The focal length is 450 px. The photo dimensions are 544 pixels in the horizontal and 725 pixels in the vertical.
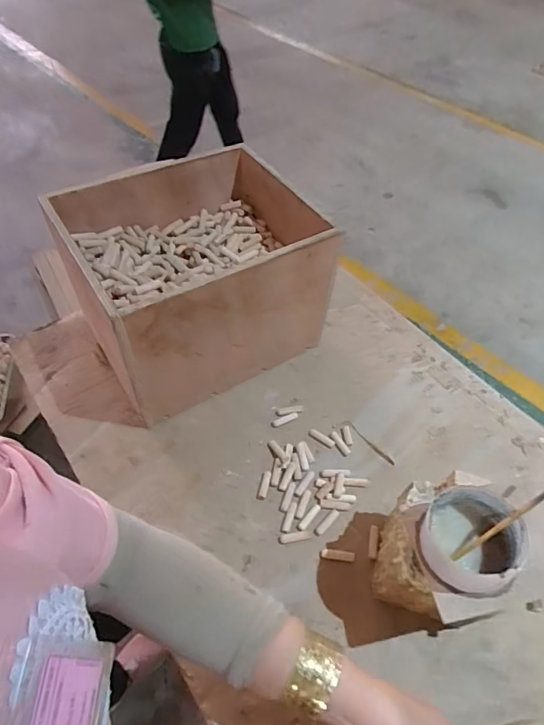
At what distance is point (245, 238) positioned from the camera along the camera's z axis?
751 millimetres

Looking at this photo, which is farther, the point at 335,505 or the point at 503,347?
the point at 503,347

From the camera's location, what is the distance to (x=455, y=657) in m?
0.51

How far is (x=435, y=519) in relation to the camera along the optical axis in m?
0.44

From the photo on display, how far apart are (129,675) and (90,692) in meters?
1.07

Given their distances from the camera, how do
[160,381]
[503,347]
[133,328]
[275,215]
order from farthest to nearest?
[503,347], [275,215], [160,381], [133,328]

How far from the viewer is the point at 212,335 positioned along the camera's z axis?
59.9cm

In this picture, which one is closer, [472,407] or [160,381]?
[160,381]

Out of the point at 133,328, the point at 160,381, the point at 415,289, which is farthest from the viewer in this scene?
the point at 415,289

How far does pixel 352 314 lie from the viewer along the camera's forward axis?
2.754ft

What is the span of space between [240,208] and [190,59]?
1793 millimetres

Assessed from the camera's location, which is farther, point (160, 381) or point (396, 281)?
point (396, 281)

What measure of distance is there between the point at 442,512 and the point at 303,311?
1.125 ft

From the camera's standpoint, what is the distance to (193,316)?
21.64 inches

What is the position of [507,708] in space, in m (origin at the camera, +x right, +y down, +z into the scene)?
(0.251, 0.369, 0.476)

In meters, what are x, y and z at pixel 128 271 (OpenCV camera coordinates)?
(-0.206, -0.131, 0.645)

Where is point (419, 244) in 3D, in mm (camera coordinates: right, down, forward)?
(759, -609, 2299)

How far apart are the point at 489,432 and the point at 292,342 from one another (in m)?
0.34

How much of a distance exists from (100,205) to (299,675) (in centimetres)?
66.4

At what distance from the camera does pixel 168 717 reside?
3.776 feet

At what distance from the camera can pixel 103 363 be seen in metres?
0.77

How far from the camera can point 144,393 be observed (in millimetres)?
602

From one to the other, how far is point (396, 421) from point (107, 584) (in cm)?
48.1
